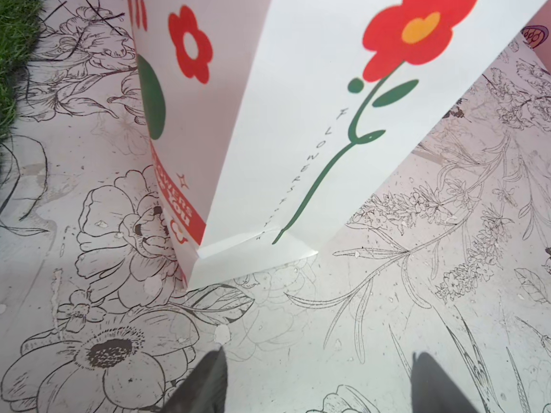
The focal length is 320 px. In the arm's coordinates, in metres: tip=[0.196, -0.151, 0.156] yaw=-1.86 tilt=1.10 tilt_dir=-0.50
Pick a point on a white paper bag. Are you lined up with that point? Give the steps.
White paper bag: at (321, 22)
Spot straight below the gripper: (232, 394)
Offset right in the image ≈ -0.024 m, after correcting for the viewing angle (in raw pixels, the point is right of the landing spot)
Offset up in the image ≈ 0.065 m
Image right, in the arm's axes = (cos(yaw), sin(yaw)) = (cos(-1.86), sin(-1.86)) = (-0.285, -0.958)
Image up, in the arm's axes = (-sin(yaw), cos(yaw)) = (0.958, -0.285)
Move = offset right · image right + offset up · image up = -0.024 · (-0.285, -0.958) + 0.065 · (0.958, -0.285) = (0.069, 0.004) m
New position = tip + move = (0.196, -0.151) + (0.069, 0.004) = (0.265, -0.147) m
Length of the move = √(0.069² + 0.004²) = 0.069 m
Lined up (within 0.02 m)? 0.069 ≥ 0.02, so no
